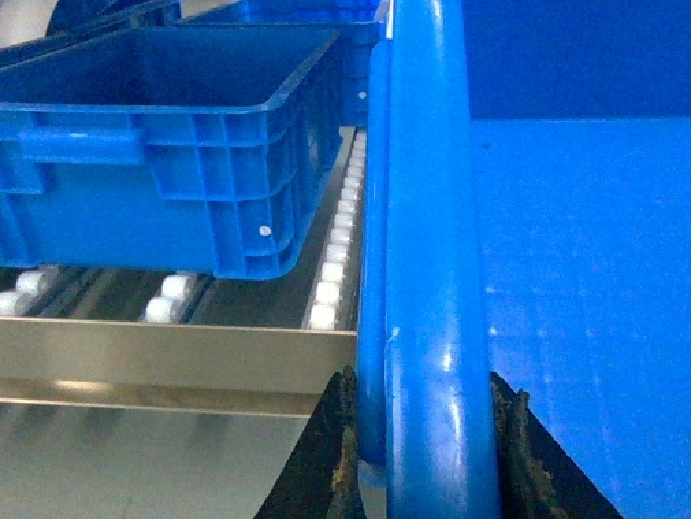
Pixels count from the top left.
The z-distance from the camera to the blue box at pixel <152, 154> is 45 centimeters.
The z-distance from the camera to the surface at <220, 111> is 42 centimeters.
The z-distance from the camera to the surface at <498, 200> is 28 centimeters.
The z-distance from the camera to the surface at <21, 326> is 46 centimeters.
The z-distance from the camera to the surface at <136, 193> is 48 centimeters.
